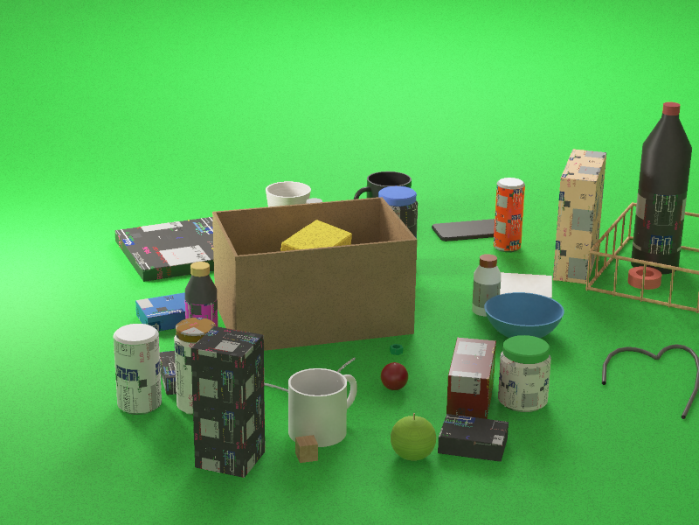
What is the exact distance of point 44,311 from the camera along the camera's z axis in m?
2.43

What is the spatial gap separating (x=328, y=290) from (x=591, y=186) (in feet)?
1.74

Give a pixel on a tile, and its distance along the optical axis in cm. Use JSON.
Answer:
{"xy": [526, 283], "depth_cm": 255.3}

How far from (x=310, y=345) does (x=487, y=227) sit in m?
0.61

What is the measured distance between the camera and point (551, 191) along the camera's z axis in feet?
9.84

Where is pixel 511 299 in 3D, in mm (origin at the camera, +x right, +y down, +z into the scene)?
(276, 63, 2414)

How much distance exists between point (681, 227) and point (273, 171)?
3.045 ft

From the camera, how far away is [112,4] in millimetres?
4498

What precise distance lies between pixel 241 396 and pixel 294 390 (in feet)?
0.42

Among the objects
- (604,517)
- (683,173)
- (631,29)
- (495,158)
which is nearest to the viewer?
(604,517)

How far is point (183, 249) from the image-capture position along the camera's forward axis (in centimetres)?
262.4

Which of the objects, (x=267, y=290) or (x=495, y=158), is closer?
(x=267, y=290)

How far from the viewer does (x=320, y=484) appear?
6.361 ft

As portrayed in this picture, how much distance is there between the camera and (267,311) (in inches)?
89.71

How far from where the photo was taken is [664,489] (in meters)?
1.94

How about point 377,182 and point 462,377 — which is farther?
point 377,182

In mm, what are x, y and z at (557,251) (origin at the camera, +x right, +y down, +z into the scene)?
(374, -20, 2552)

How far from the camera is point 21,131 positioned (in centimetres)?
332.0
